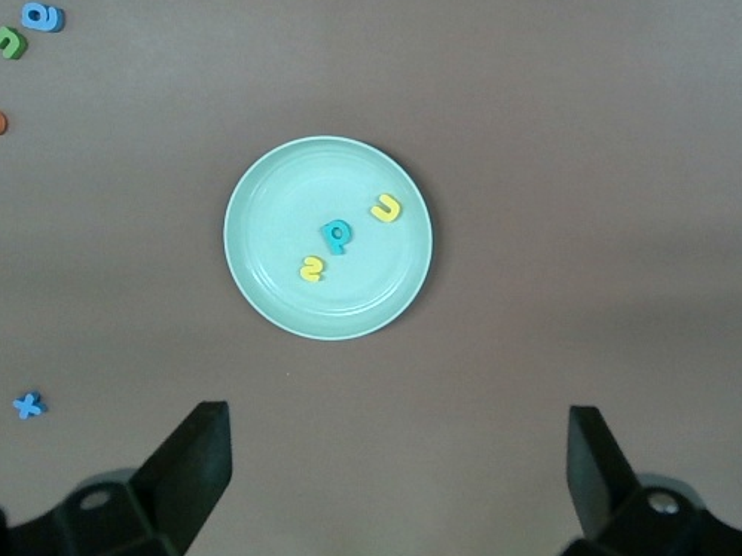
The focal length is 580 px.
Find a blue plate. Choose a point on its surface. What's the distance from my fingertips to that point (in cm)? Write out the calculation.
Where the fingertips would meet: pixel (404, 418), depth ≈ 16.4 cm
Blue plate: pixel (311, 185), depth ≈ 55.5 cm
Forward = object depth − fingertip depth = 55.5 − 16.4 = 39.1 cm
Right of the fingertips ≈ -11.5 cm
Down from the fingertips ≈ -8.3 cm
Distance = √(forward² + right² + down²) = √(39.1² + (-11.5)² + (-8.3)²) = 41.6 cm
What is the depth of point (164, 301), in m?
0.586
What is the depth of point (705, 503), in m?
0.605
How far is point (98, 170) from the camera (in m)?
0.565
